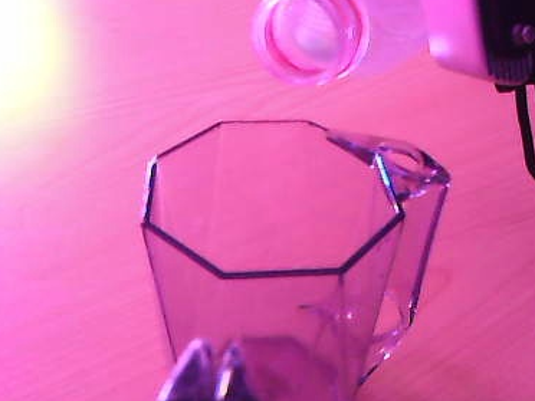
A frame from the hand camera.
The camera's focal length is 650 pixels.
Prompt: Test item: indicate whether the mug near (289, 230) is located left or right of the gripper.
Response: right

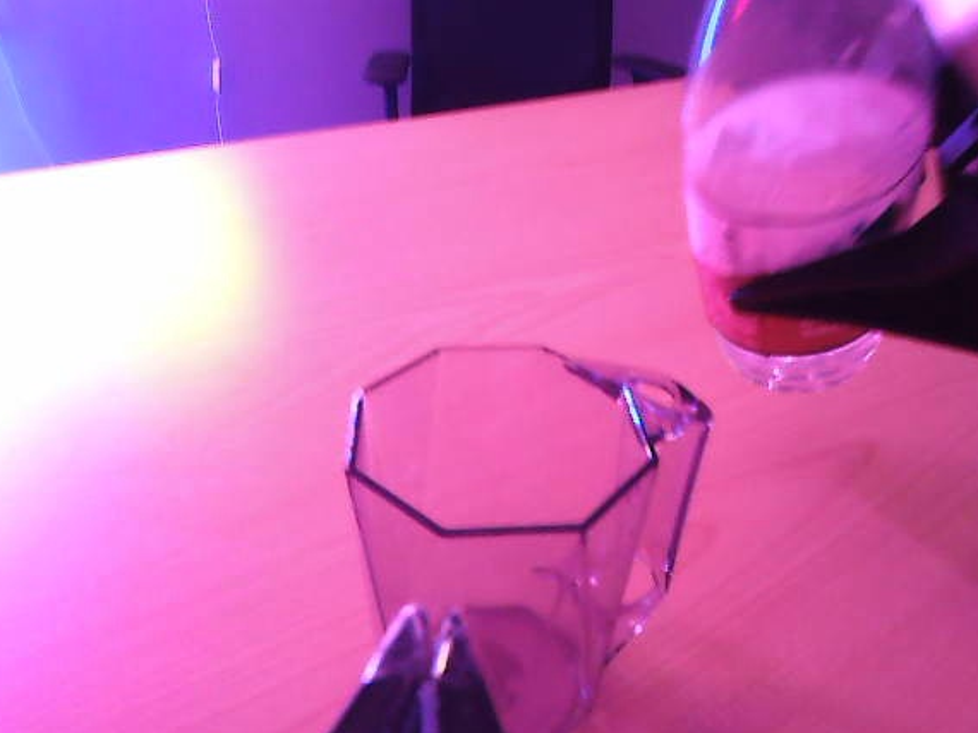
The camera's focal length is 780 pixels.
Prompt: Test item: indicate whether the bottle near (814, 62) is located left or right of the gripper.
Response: right

